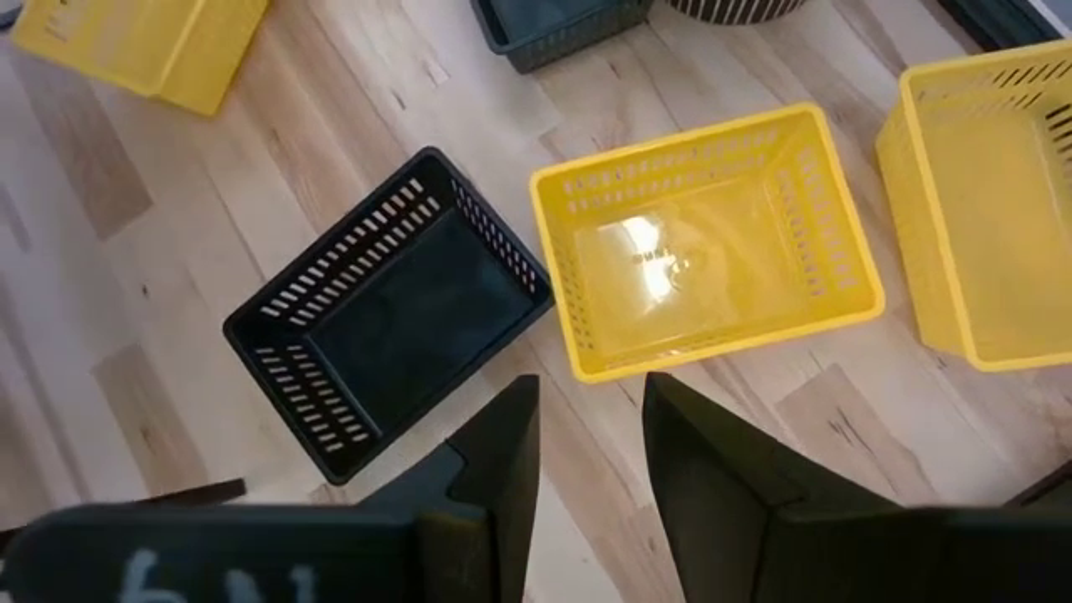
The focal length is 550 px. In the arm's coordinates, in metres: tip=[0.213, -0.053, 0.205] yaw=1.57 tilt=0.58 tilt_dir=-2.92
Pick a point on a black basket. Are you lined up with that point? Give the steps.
Black basket: at (563, 25)
Going straight down, the gripper lands at: (614, 411)
Error right in the picture ≈ -0.022 m
Error up in the picture ≈ 0.218 m
Picture right, in the arm's axes = (cos(yaw), sin(yaw)) = (cos(1.57), sin(1.57)) = (0.001, 1.000)
Picture up, in the arm's axes = (-sin(yaw), cos(yaw)) = (-1.000, 0.001)
Move = error right * picture right + error up * picture up = -0.022 * (0.001, 1.000) + 0.218 * (-1.000, 0.001) = (-0.218, -0.022) m
New position = tip + move = (0.213, -0.053) + (-0.218, -0.022) = (-0.005, -0.075) m
Length of the move = sqrt((-0.218)^2 + (-0.022)^2) = 0.219 m
Lined up (within 0.02 m)? 0.219 >= 0.02, so no
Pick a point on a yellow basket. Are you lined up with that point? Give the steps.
Yellow basket: at (706, 245)
Going straight down, the gripper lands at: (614, 411)
Error right in the picture ≈ 0.057 m
Error up in the picture ≈ 0.098 m
Picture right, in the arm's axes = (cos(yaw), sin(yaw)) = (cos(1.57), sin(1.57)) = (0.001, 1.000)
Picture up, in the arm's axes = (-sin(yaw), cos(yaw)) = (-1.000, 0.001)
Move = error right * picture right + error up * picture up = 0.057 * (0.001, 1.000) + 0.098 * (-1.000, 0.001) = (-0.098, 0.057) m
New position = tip + move = (0.213, -0.053) + (-0.098, 0.057) = (0.115, 0.004) m
Length of the move = sqrt((-0.098)^2 + 0.057^2) = 0.113 m
Lined up (within 0.02 m)? 0.113 >= 0.02, so no
